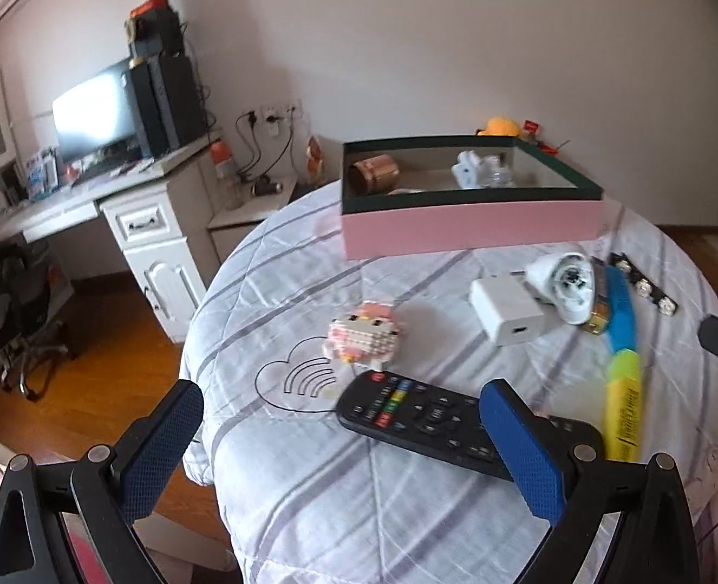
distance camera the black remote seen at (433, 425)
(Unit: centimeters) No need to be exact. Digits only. 15
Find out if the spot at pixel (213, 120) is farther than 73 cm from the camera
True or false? True
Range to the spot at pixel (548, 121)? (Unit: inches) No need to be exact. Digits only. 48
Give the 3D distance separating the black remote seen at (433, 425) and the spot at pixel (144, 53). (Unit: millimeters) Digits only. 1330
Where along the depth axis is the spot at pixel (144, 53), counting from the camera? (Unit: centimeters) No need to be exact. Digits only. 76
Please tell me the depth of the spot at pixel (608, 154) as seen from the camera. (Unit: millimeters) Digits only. 1288
